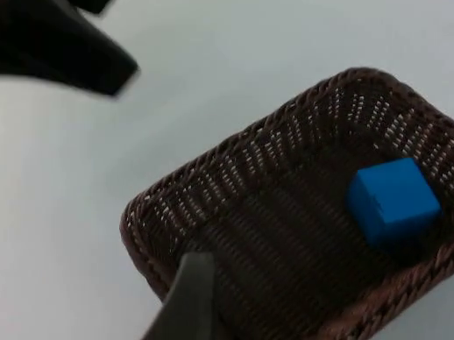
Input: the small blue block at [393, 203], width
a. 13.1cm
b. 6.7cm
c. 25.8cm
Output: b. 6.7cm
